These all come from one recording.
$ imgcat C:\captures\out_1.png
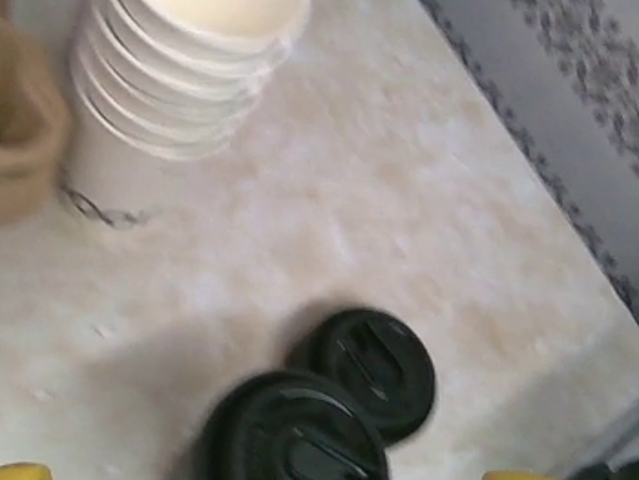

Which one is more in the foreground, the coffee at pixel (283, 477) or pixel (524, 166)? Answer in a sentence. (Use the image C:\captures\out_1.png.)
In the comparison between the coffee at pixel (283, 477) and pixel (524, 166), the closer to the camera is the coffee at pixel (283, 477).
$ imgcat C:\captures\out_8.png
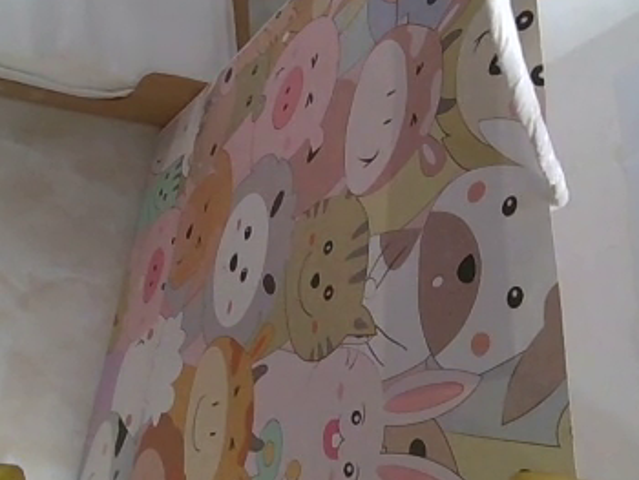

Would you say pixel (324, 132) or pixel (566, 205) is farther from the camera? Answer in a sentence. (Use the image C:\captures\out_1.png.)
Between pixel (324, 132) and pixel (566, 205), the object deeper in the scene is pixel (566, 205).
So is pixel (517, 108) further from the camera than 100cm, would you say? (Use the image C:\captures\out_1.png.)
no
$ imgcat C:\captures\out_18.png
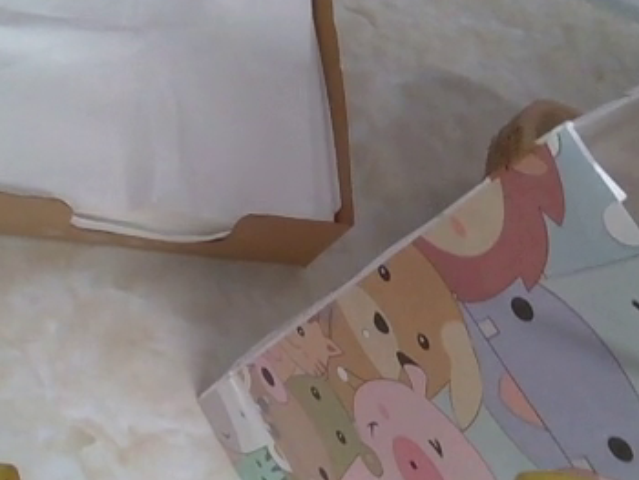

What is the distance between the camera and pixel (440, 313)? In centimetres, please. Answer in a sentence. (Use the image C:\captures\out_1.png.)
The distance from the camera to pixel (440, 313) is 53.9cm.
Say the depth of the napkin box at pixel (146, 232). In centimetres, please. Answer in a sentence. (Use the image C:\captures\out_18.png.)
Relative to the camera, the napkin box at pixel (146, 232) sits at a depth of 35.2cm.
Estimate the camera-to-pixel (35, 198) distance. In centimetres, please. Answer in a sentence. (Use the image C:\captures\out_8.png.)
Pixel (35, 198) sits 35.9cm from the camera.
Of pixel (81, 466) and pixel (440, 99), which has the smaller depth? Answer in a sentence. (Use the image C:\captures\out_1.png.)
Between pixel (81, 466) and pixel (440, 99), the one closer to the camera is pixel (81, 466).
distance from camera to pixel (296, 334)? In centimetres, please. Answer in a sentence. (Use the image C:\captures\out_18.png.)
Pixel (296, 334) has a depth from the camera of 25.5cm.
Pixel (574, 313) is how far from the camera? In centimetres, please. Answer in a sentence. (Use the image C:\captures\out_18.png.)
The distance between the lens and pixel (574, 313) is 15.5cm.
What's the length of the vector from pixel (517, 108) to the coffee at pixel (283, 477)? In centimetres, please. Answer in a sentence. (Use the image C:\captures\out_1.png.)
The Euclidean distance from pixel (517, 108) to the coffee at pixel (283, 477) measures 56.7cm.
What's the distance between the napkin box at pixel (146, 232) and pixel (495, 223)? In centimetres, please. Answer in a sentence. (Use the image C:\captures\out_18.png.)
In the real scene, the napkin box at pixel (146, 232) and pixel (495, 223) are separated by 22.6cm, point to point.
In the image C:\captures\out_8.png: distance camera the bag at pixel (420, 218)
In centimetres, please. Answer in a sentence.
From where the picture was taken, the bag at pixel (420, 218) is about 18.6cm away.
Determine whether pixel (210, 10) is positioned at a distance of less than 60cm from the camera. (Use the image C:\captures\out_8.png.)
yes
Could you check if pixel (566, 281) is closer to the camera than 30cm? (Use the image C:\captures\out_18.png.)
yes
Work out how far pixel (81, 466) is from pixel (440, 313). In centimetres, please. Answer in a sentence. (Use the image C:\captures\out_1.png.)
The vector from pixel (81, 466) to pixel (440, 313) has a length of 28.2cm.
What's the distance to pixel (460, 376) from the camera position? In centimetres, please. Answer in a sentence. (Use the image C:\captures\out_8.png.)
In camera coordinates, pixel (460, 376) has a depth of 16.0cm.
